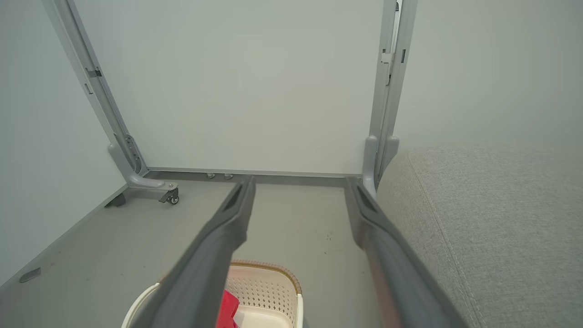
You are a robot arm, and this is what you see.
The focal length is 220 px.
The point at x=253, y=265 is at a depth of 490 mm.
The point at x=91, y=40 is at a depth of 752 mm.
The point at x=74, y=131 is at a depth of 711 mm.
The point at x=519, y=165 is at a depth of 354 mm.
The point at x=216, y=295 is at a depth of 71 mm.
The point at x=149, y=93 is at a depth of 834 mm.
